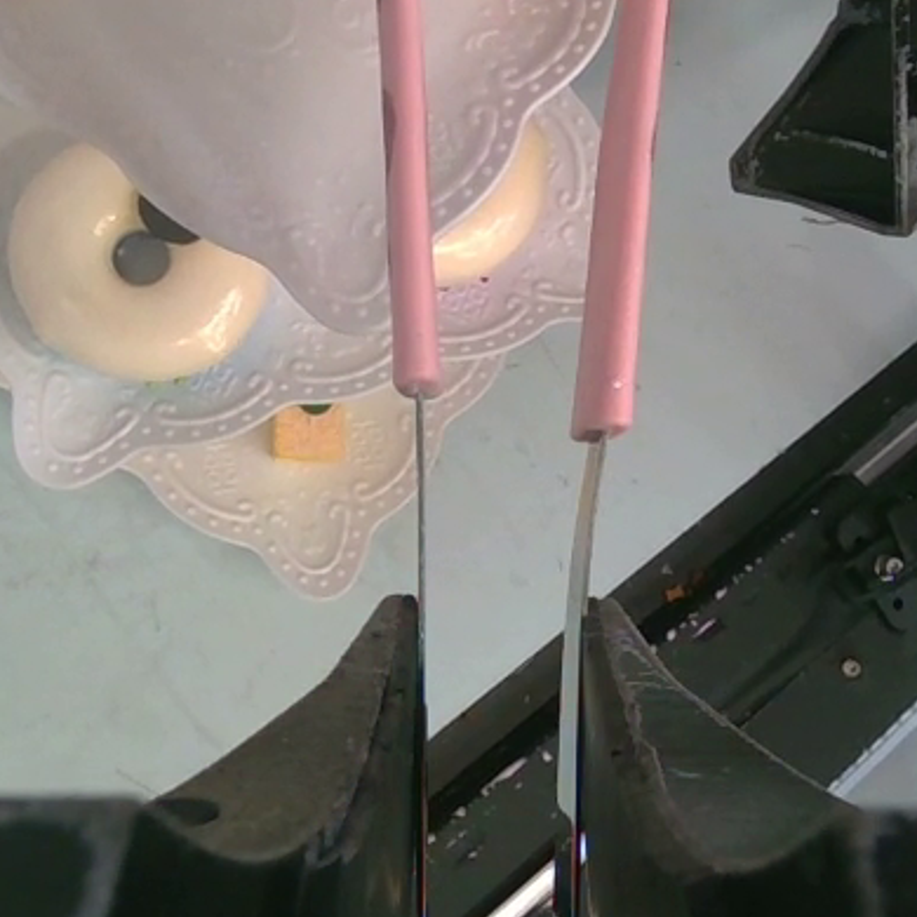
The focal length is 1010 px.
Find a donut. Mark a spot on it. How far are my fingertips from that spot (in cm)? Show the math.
Where the fingertips would meet: at (510, 619), depth ≈ 14.9 cm
Donut: at (142, 297), depth ≈ 27.7 cm
Forward = object depth - fingertip depth = 27.7 - 14.9 = 12.8 cm
Right of the fingertips ≈ -10.3 cm
Down from the fingertips ≈ -7.3 cm
Straight-line distance = √(forward² + right² + down²) = √(12.8² + (-10.3)² + (-7.3)²) = 18.0 cm
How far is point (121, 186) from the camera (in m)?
0.272
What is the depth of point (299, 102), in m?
0.188
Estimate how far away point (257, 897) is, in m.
0.048
